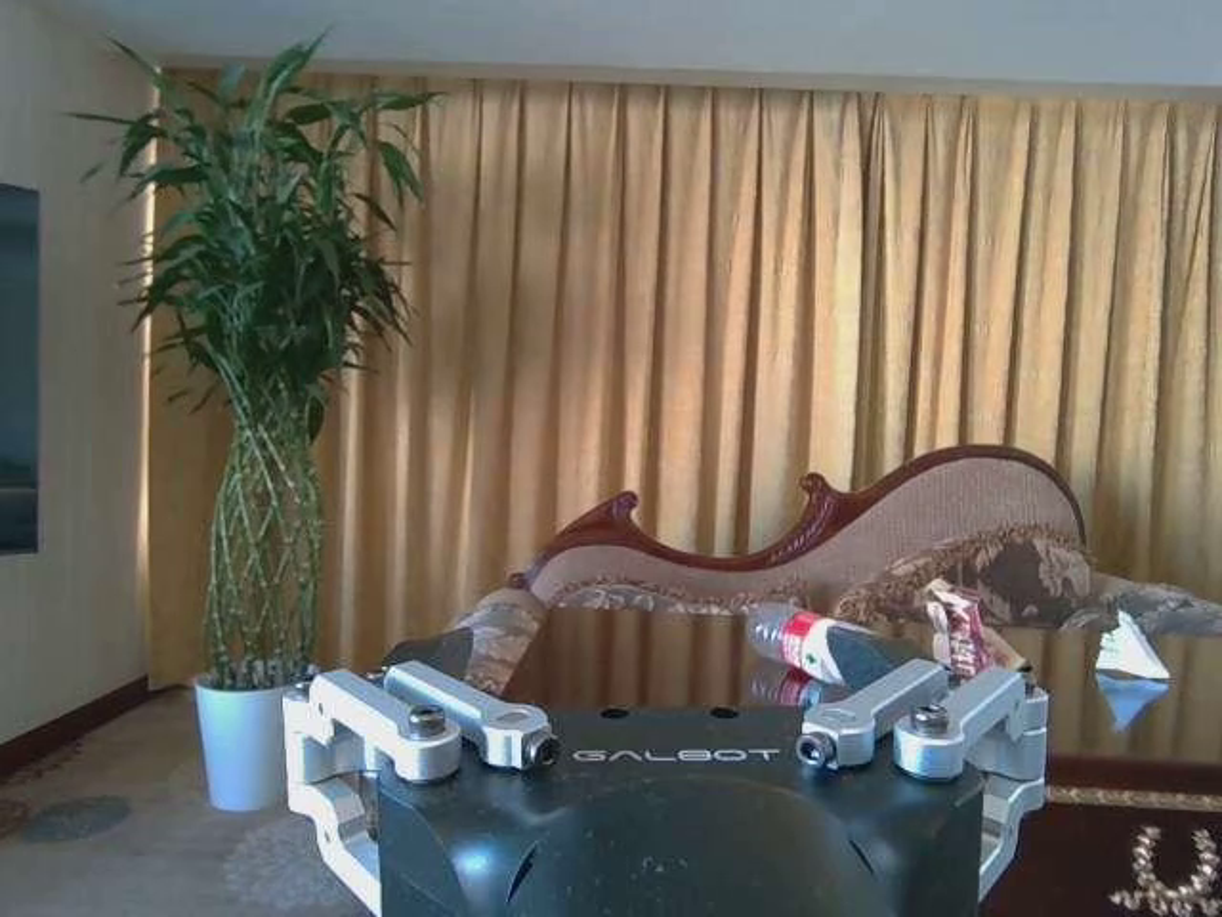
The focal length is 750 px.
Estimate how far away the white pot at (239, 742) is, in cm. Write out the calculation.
Physical size ≈ 34.4 cm
Edge pixels: (237, 811), (242, 690)
Apparent size = sqrt((242 - 237)^2 + (811 - 690)^2) = 121 px
Distance from the camera = focal length * physical size / apparent size = 750 * 34.4 / 121 = 213.2 cm
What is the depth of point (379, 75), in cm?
271.4
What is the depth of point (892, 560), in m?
2.132
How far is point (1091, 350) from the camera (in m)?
2.758
